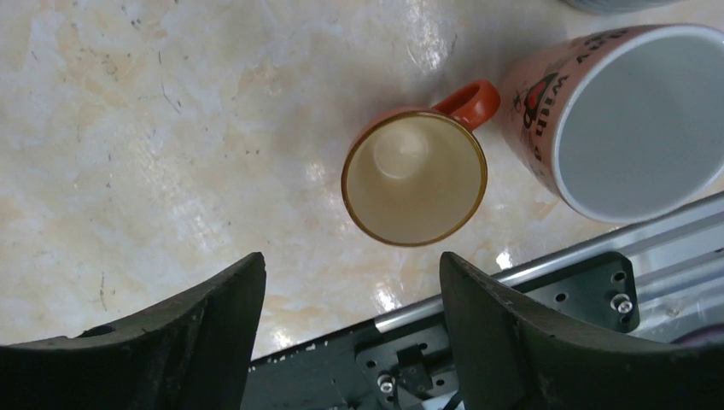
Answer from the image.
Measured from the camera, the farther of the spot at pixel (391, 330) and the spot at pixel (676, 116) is the spot at pixel (391, 330).
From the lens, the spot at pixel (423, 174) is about 20.9 cm away.
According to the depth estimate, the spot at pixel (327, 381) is 28.5 cm from the camera.
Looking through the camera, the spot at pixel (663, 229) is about 24.3 cm away.
